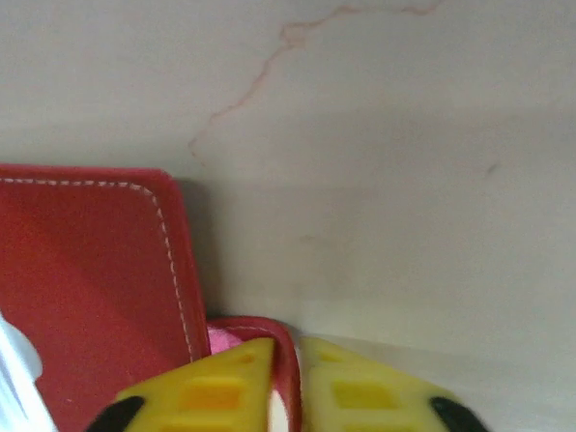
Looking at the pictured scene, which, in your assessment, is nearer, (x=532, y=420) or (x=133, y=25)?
(x=133, y=25)

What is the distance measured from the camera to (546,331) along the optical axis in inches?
3.11

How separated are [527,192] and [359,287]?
1.44 inches

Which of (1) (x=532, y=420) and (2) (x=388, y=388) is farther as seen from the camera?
(1) (x=532, y=420)

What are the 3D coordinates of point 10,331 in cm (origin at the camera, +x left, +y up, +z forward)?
(7.5, -3.1, 9.9)

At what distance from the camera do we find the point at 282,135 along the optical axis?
71mm

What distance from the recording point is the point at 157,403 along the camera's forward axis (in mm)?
61

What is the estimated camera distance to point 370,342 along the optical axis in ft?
0.29

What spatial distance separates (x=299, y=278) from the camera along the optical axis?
8.4cm

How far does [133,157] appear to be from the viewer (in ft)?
0.26

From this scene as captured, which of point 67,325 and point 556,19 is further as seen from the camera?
point 67,325

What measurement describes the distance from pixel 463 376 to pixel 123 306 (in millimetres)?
80

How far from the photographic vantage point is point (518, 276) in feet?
0.25

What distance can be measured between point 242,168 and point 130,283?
35mm

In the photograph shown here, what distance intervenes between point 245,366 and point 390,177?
0.05m

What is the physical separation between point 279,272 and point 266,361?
1.9 centimetres

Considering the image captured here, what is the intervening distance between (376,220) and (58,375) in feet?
0.31

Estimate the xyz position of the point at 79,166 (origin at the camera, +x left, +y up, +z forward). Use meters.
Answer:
(0.045, 0.011, 0.081)

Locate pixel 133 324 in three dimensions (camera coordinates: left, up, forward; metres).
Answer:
(0.036, -0.025, 0.087)

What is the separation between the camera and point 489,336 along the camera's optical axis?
0.269 feet

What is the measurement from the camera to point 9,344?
0.335 feet
